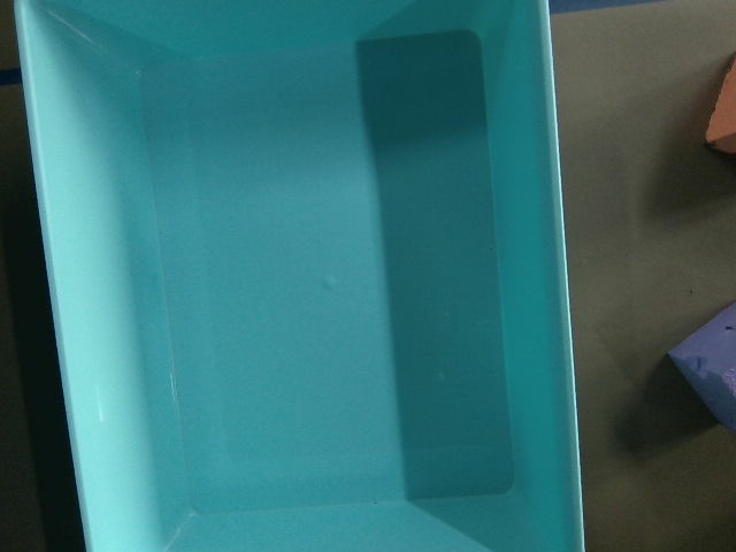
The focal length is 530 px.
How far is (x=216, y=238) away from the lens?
350 millimetres

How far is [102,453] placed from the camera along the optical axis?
275 mm

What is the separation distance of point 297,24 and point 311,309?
0.569 feet

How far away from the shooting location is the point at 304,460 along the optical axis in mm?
359

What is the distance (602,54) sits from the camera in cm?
33.4

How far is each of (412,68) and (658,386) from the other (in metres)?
0.260

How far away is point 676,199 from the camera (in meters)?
0.339

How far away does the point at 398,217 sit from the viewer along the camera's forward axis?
345mm

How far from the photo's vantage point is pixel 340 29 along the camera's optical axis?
323 mm

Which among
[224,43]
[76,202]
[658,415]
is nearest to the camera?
[76,202]

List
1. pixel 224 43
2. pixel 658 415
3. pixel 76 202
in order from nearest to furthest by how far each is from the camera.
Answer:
1. pixel 76 202
2. pixel 224 43
3. pixel 658 415

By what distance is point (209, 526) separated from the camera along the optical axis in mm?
357

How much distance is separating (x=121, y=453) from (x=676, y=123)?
38.5 cm

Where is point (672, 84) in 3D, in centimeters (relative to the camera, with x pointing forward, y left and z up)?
(33.4, -19.0, 12.2)

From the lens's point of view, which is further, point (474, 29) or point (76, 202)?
point (474, 29)

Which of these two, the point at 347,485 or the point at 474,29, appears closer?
the point at 474,29

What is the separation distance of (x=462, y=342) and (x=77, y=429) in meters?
0.224

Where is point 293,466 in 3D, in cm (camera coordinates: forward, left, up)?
(36.0, 5.0, -12.6)

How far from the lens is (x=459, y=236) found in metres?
0.345

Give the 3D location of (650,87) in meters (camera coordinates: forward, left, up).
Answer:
(0.335, -0.177, 0.120)

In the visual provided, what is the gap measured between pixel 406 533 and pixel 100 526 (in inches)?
6.89

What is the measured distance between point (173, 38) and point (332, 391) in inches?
9.40

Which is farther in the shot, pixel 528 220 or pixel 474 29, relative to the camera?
pixel 474 29
